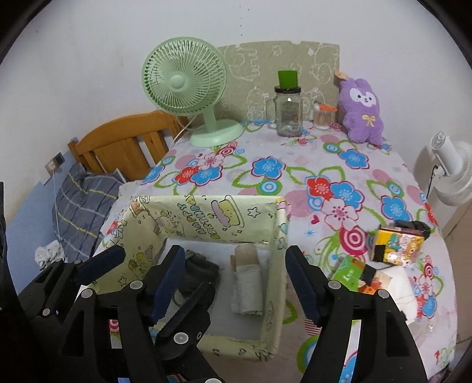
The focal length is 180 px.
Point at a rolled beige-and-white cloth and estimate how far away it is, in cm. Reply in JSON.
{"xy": [246, 280], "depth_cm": 19.8}
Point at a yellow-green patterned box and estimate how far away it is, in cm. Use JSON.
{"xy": [206, 218], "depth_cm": 22.1}
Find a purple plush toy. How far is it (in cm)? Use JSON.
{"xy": [363, 112], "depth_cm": 36.2}
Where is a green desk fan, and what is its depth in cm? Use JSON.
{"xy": [189, 88], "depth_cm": 34.8}
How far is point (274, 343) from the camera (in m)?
0.091
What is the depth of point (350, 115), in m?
0.392
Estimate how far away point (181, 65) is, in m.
0.302
